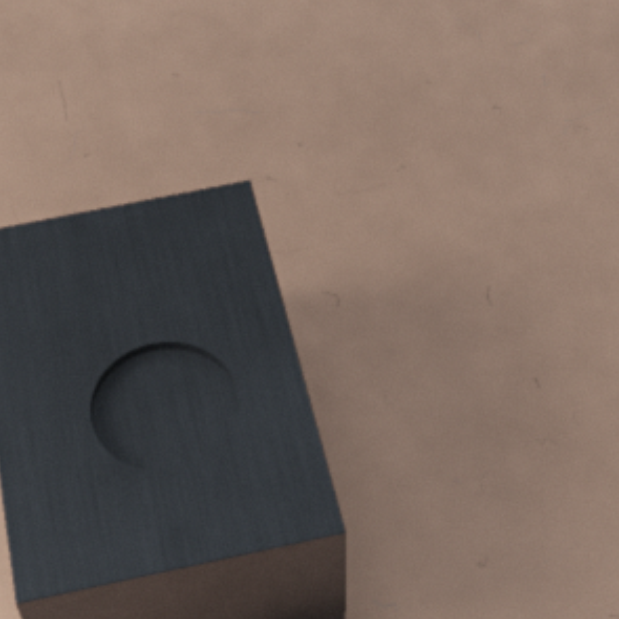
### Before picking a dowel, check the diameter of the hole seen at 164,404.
0.05 m.

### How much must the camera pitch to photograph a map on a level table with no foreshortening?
34°.

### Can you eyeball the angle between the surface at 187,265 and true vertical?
90°.

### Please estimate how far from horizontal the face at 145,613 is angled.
90°.

